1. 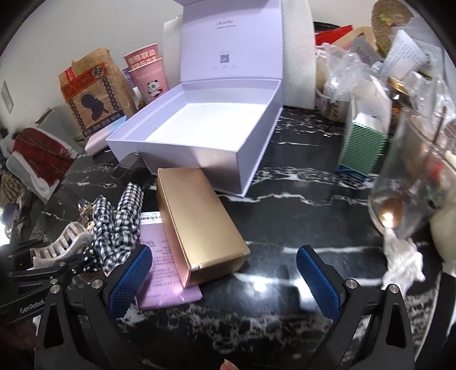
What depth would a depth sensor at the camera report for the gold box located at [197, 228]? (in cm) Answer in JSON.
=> {"answer_cm": 11.8}
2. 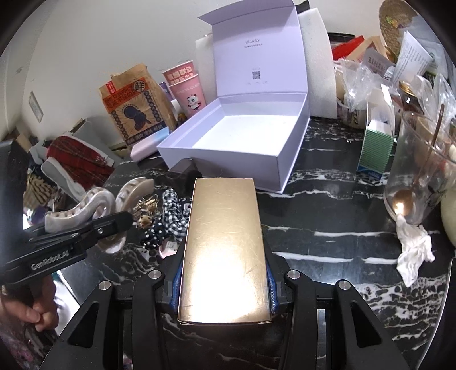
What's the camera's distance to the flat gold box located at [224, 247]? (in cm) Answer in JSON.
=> {"answer_cm": 9.3}
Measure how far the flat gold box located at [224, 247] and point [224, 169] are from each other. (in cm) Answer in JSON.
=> {"answer_cm": 16.4}
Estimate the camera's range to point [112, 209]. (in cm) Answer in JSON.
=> {"answer_cm": 14.4}
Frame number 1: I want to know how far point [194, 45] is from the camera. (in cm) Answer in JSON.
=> {"answer_cm": 27.4}
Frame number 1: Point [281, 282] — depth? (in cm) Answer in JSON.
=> {"answer_cm": 12.6}
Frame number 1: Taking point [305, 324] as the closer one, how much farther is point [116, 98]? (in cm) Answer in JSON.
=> {"answer_cm": 22.2}
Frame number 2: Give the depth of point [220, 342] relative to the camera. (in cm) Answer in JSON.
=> {"answer_cm": 12.1}
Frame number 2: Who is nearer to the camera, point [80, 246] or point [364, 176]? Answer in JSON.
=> {"answer": "point [80, 246]"}
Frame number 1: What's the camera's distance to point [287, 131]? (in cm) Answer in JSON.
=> {"answer_cm": 24.9}
